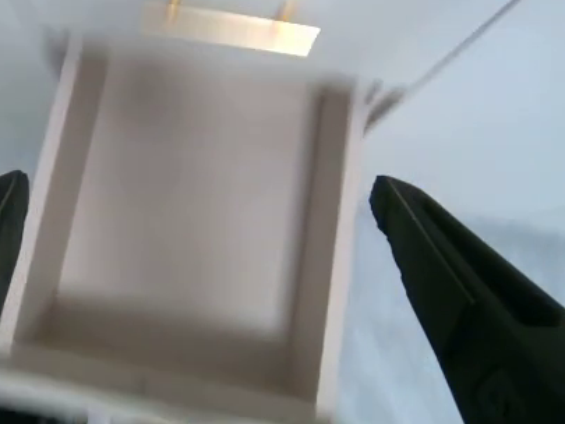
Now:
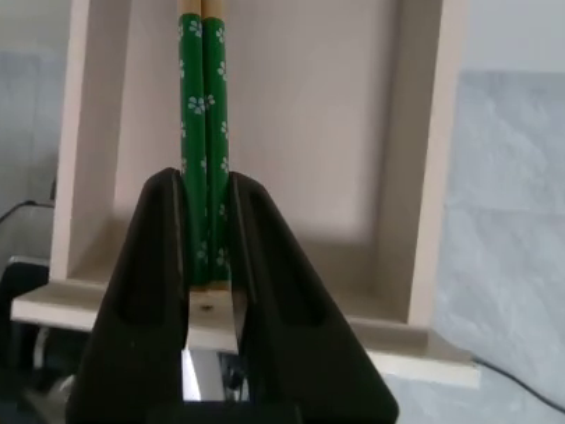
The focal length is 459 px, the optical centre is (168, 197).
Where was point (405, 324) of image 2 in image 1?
[313, 408]
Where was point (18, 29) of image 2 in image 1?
out of view
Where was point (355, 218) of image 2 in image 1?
[273, 318]
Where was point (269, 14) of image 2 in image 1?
[213, 137]
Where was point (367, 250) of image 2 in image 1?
[283, 347]
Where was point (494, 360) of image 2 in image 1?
out of view
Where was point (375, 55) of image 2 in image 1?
[296, 181]
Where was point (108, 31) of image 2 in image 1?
[78, 132]
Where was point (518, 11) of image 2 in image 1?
[401, 162]
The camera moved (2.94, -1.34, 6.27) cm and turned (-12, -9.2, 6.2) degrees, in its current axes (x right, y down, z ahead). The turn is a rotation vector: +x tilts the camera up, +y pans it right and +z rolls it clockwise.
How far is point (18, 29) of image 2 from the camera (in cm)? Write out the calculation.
In image 1: out of view, so can't triangulate
Depth by eye ≈ 75.7 cm
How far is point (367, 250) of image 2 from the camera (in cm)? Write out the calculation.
In image 1: (283, 347)
Lens distortion: small
With the camera's turn undone = (283, 347) rotated by (12, 9.2, -6.2) degrees = (369, 234)
Disparity in y = 234 - 250 = -16 px
Pixels from centre = 234 - 197 = 37 px
Depth = (focal length · move down - pixels from centre · move ahead) / disparity = (459 · (-1.34) - 37 · 6.27) / (-16) = (-615.06 - 231.99) / (-16) = -847.05 / (-16) = 52.9 cm
